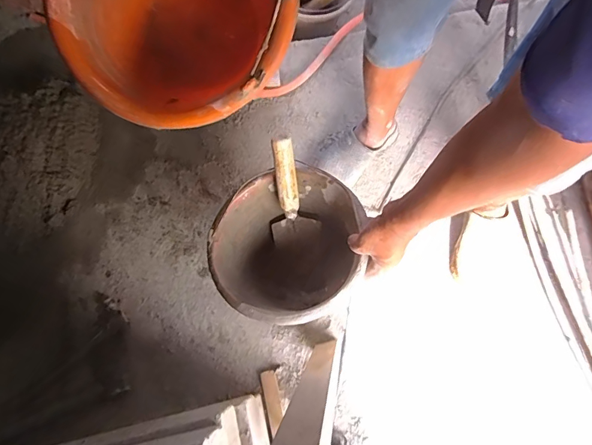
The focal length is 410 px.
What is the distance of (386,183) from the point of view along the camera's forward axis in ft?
3.049

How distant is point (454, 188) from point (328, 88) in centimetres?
69.0

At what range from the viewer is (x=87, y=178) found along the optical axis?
945mm

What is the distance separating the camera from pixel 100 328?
83.8 cm

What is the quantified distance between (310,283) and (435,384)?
0.537 m

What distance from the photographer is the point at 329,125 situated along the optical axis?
3.229ft

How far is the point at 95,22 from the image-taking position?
18.52 inches

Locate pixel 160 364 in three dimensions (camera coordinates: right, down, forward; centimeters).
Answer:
(-27.4, 28.8, 82.3)

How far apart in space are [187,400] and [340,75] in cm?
81.1

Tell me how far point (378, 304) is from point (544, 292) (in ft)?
1.306

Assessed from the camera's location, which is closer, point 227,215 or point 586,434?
point 227,215

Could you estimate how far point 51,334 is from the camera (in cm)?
88.8

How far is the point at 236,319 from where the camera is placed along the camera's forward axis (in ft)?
2.781

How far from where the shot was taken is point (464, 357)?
1.011 m

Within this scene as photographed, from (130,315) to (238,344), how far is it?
23.6cm

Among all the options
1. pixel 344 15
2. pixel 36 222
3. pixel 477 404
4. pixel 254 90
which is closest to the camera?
pixel 254 90

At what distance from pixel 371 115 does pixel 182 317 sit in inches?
22.48

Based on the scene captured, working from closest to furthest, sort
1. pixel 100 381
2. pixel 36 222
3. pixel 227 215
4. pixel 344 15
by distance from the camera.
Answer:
pixel 227 215, pixel 100 381, pixel 36 222, pixel 344 15

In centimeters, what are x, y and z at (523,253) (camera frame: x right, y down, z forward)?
(49.1, 6.7, 87.6)

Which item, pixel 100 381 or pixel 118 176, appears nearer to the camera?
pixel 100 381

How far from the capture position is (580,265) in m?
0.825

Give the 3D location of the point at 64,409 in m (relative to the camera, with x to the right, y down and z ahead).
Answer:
(-0.440, 0.355, 0.769)

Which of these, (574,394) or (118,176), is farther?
(118,176)
